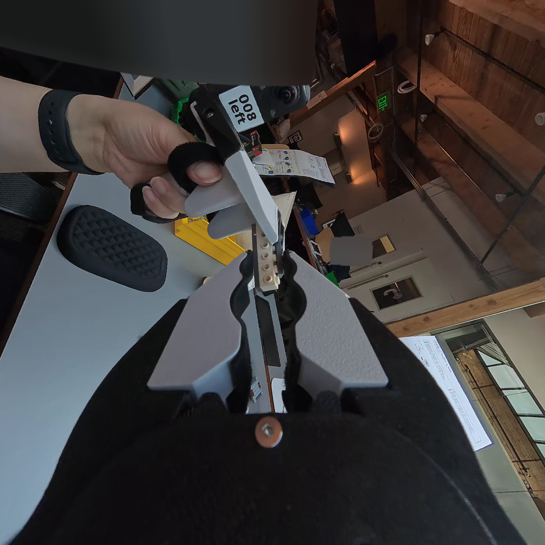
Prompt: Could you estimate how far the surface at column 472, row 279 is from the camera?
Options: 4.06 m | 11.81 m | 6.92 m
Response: 4.06 m

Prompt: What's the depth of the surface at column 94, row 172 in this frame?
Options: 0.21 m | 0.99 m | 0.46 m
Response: 0.21 m

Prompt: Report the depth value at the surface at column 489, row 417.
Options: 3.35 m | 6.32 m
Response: 3.35 m

